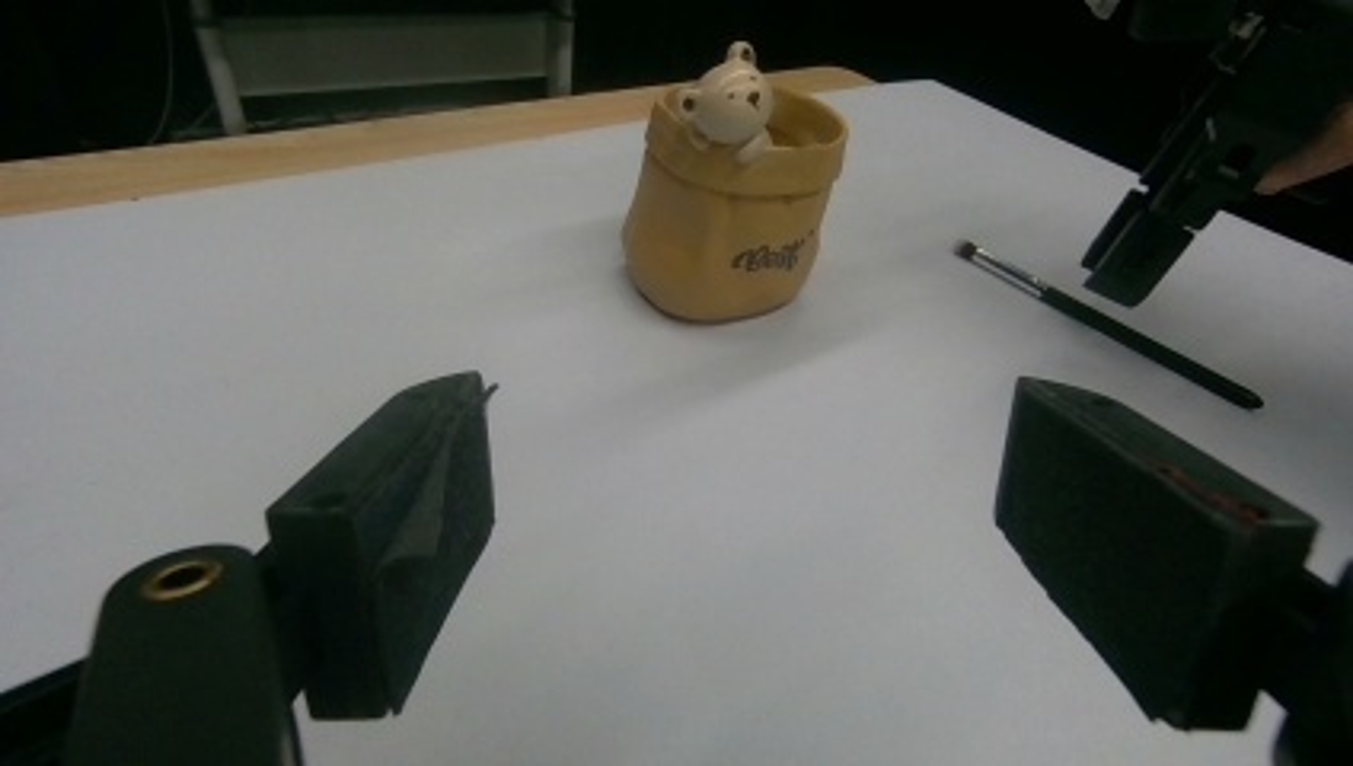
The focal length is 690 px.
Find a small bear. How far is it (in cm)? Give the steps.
Location: (725, 100)
Opposite edges: (712, 71), (752, 158)
Apparent size = sqrt((752 - 712)^2 + (158 - 71)^2) = 96 px
Real size: about 3.2 cm
Distance = focal length * real size / apparent size = 690 * 3.2 / 96 = 23.0 cm
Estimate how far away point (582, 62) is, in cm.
172.3
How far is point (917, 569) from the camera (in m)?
0.214
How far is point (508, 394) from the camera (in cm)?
24.6
